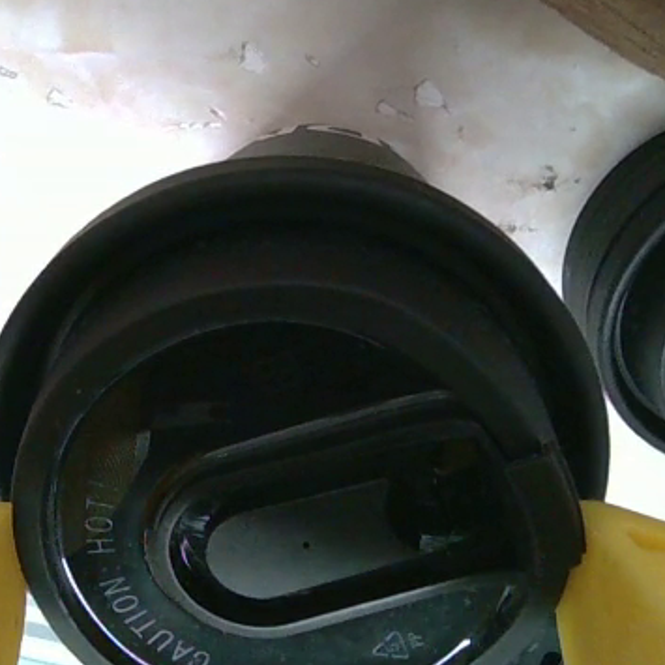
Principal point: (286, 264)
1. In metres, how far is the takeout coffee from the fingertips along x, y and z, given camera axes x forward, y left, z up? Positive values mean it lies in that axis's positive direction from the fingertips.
(-0.008, -0.001, 0.012)
